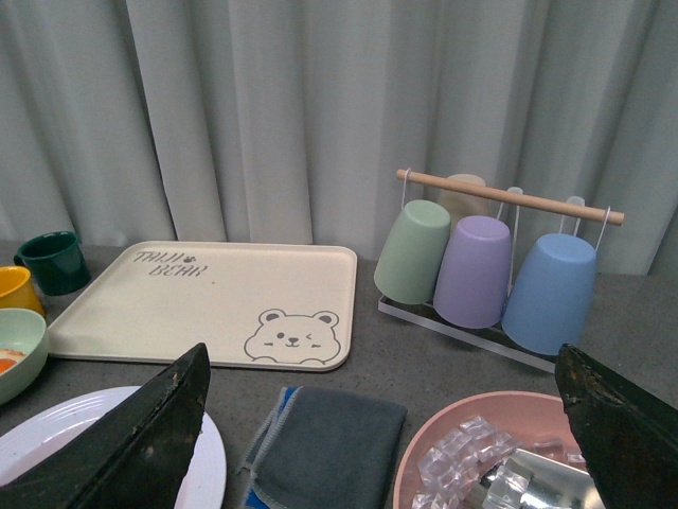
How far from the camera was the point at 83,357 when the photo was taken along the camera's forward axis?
1.611ft

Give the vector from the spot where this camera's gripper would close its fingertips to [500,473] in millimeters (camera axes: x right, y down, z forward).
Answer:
(99, 120, 178)

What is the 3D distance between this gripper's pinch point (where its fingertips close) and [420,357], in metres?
0.413

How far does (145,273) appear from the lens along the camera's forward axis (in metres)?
0.653

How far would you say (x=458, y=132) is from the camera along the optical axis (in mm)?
600

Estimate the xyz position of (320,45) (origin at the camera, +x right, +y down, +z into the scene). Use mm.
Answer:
(-25, -280, 547)

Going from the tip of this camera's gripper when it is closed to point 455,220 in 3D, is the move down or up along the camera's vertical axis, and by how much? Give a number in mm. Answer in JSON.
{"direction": "up", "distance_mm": 73}

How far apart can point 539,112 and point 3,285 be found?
0.763 meters

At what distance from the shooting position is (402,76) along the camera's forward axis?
543 mm

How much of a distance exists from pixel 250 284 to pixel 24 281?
0.282m

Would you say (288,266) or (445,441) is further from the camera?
(288,266)

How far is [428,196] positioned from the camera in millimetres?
565

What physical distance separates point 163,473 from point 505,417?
0.305m

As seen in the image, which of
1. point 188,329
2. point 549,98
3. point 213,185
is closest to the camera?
point 188,329

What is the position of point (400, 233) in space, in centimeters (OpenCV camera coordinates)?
(6.8, -2.9, 46.9)

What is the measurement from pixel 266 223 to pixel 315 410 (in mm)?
357

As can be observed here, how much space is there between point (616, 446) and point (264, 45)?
1.817 feet

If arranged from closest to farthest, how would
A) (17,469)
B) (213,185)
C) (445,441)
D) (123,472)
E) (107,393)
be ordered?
1. (123,472)
2. (445,441)
3. (17,469)
4. (107,393)
5. (213,185)

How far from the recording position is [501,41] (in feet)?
1.692

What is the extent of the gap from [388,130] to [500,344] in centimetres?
31.2

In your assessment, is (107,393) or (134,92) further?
(134,92)

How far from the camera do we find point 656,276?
25.36 inches

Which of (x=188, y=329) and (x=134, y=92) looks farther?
(x=134, y=92)

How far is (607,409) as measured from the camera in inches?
3.24

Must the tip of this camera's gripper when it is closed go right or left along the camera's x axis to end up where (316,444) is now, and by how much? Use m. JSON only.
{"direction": "left", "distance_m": 0.028}

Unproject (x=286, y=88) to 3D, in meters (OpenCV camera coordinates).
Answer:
(-0.070, -0.226, 0.556)

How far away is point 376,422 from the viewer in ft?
1.283
